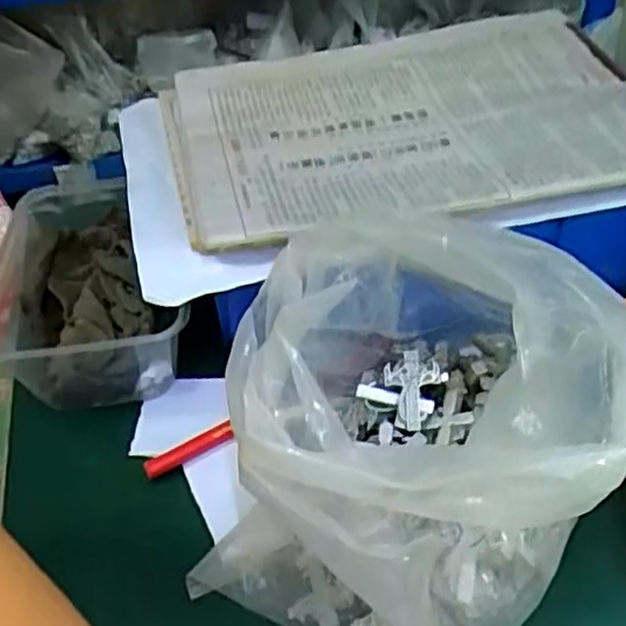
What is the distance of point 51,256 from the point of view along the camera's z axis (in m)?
0.470

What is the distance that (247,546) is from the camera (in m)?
0.332

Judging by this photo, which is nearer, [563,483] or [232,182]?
[563,483]

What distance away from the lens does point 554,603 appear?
1.058 ft

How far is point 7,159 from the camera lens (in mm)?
2475

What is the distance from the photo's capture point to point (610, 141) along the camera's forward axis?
406 mm

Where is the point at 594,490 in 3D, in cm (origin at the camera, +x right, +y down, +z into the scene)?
(9.1, 5.8, 24.5)

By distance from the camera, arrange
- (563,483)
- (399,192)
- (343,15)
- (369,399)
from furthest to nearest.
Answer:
(343,15)
(399,192)
(369,399)
(563,483)

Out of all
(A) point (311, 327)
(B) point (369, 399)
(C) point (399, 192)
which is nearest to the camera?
(A) point (311, 327)

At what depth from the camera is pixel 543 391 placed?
0.253 metres

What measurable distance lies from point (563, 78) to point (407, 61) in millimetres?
101

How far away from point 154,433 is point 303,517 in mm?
163

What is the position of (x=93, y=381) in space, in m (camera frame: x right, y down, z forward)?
(-0.121, 0.037, 0.418)

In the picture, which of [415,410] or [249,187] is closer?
[415,410]

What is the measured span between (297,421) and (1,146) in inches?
97.17

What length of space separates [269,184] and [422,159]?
8.6 centimetres

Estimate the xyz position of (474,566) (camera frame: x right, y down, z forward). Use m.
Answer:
(0.060, 0.095, 0.282)

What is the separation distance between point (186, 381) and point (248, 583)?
5.68 inches

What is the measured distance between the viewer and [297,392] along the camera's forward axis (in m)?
0.284

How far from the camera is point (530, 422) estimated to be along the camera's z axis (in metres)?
0.250

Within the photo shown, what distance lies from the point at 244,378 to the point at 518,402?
0.324 feet

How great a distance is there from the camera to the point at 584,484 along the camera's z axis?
24.3cm

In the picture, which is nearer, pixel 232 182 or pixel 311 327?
pixel 311 327
